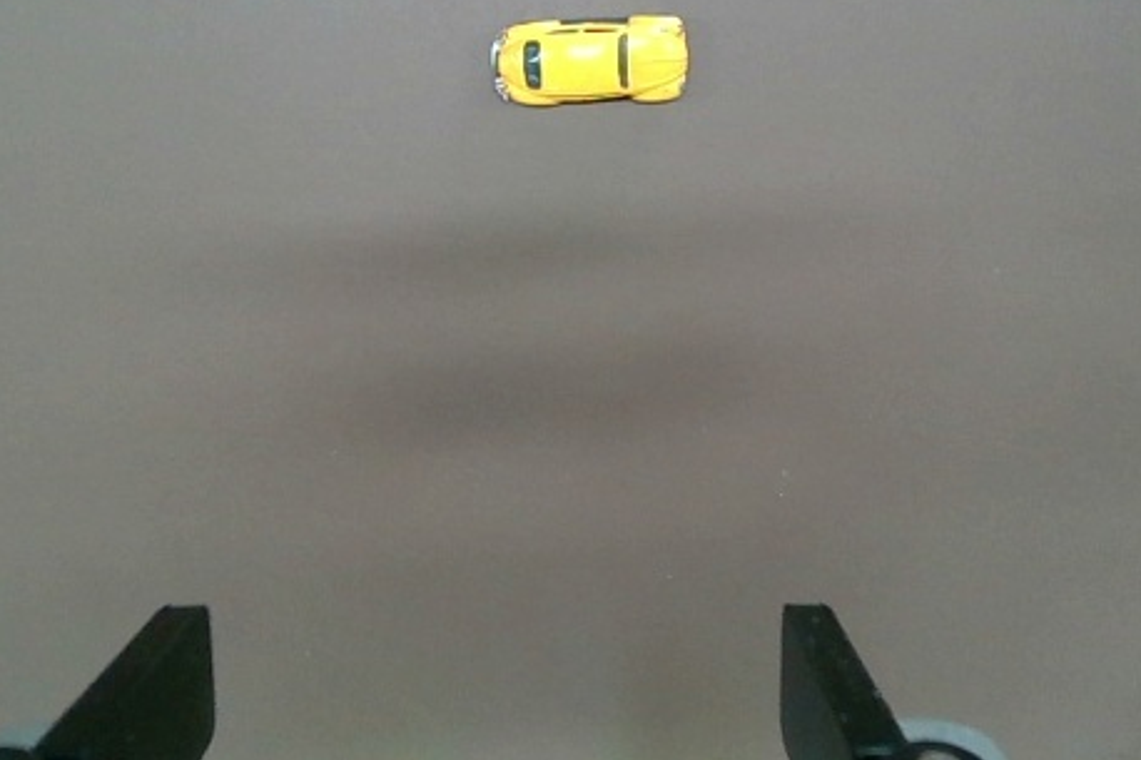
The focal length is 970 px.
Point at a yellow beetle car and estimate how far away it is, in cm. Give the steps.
Pixel: (549, 63)
Endpoints: (491, 64), (686, 57)
Apparent size = sqrt((686 - 491)^2 + (64 - 57)^2) = 195 px
True size: about 10.8 cm
Depth = focal length * true size / apparent size = 970 * 10.8 / 195 = 53.7 cm
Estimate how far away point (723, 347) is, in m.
0.603
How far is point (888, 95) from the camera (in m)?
0.564
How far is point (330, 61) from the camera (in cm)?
55.4
